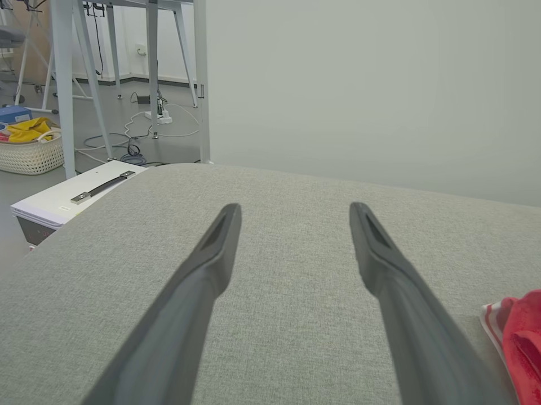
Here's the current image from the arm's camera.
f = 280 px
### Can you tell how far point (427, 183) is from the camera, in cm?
71.4

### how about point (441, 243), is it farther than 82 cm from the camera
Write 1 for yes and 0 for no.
0

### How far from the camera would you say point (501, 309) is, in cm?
22.8

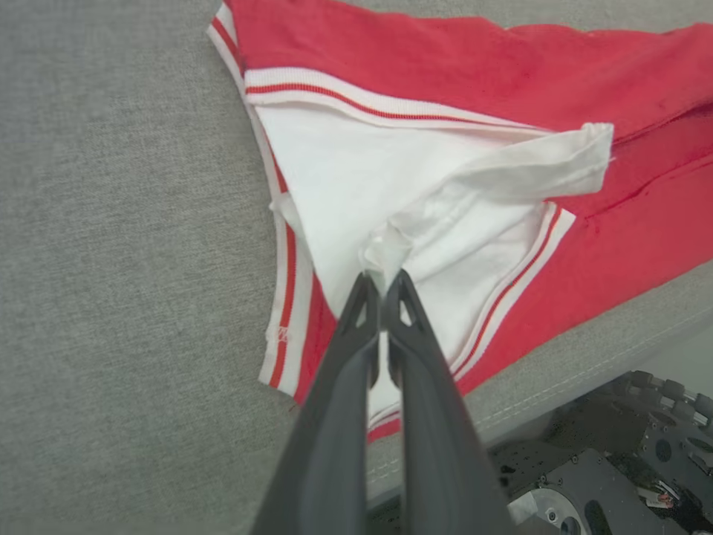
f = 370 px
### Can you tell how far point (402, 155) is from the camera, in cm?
15.7

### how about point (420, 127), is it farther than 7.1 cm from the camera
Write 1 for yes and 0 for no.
1

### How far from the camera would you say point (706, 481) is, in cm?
39.1

